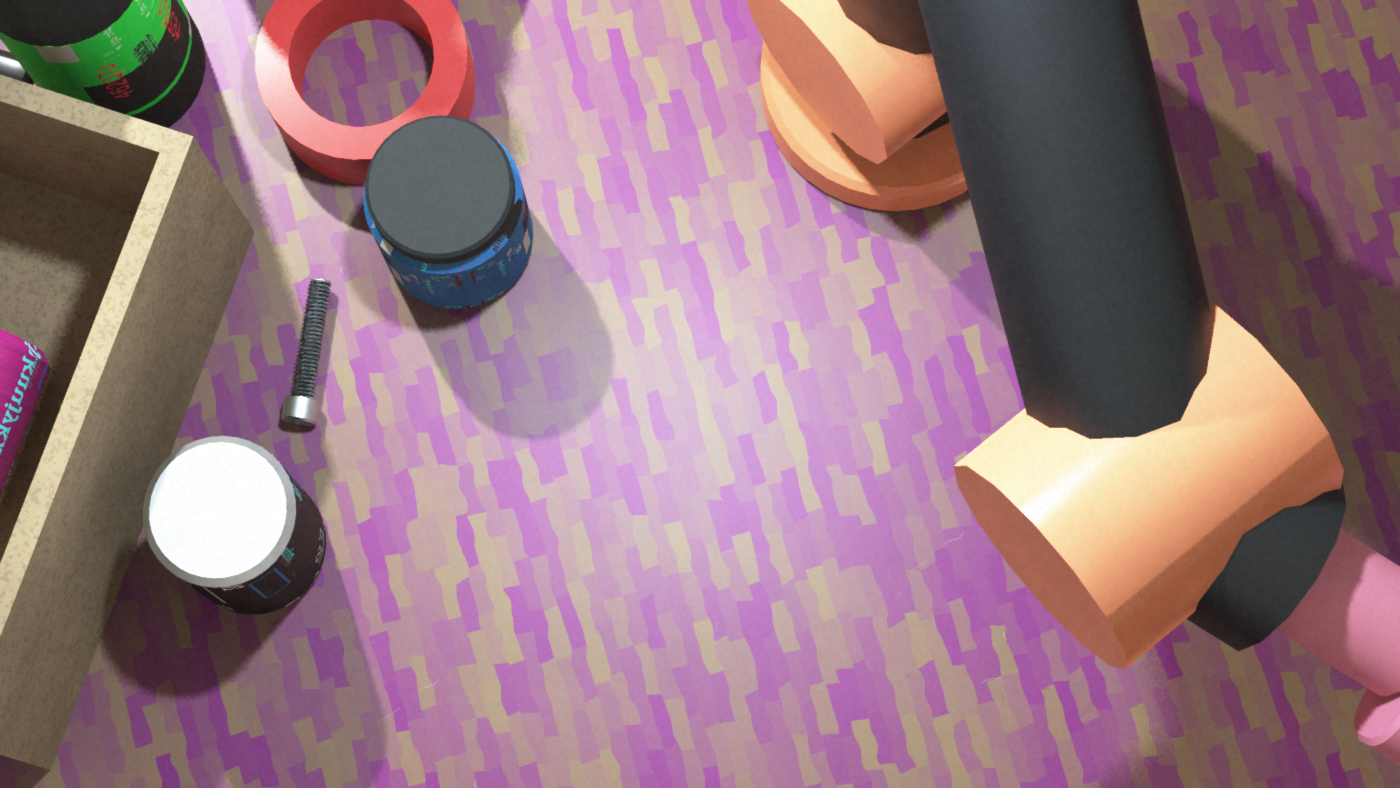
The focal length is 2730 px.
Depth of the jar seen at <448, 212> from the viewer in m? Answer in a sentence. Measured from the camera, the jar seen at <448, 212> is 1.4 m away.
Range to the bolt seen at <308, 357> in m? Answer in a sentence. Relative to the camera, the bolt seen at <308, 357> sits at a depth of 1.4 m.
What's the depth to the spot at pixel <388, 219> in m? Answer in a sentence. Along the camera's viewing axis, the spot at pixel <388, 219> is 1.4 m out.
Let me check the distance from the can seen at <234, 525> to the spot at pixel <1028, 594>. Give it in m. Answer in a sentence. The direct distance between the can seen at <234, 525> and the spot at pixel <1028, 594> works out to 0.4 m.
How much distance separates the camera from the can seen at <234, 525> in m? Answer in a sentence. Along the camera's viewing axis, the can seen at <234, 525> is 1.3 m out.
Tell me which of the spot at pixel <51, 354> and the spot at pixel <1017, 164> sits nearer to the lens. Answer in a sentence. For the spot at pixel <51, 354> versus the spot at pixel <1017, 164>, closer to the camera is the spot at pixel <1017, 164>.
